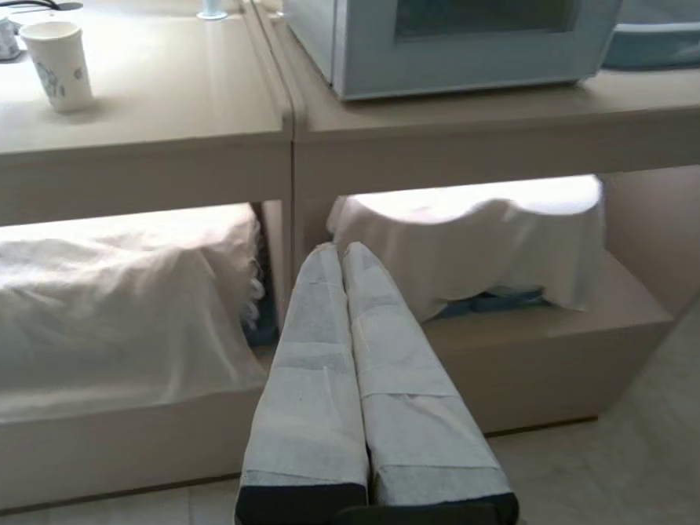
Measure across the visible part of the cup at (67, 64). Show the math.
True size ≈ 5.8 cm
Edge pixels: (36, 70), (85, 61)
Size in pixels = √((85 − 36)² + (70 − 61)²) = 50 px
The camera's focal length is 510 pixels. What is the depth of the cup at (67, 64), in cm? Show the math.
Distance = focal length × true size ÷ size in pixels = 510 × 5.8 ÷ 50 = 59.2 cm
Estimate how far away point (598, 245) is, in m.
1.026
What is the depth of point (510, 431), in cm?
136.2
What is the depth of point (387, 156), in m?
0.683
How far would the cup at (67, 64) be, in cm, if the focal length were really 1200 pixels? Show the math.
Distance = focal length × true size ÷ size in pixels = 1200 × 5.8 ÷ 50 = 139.2 cm
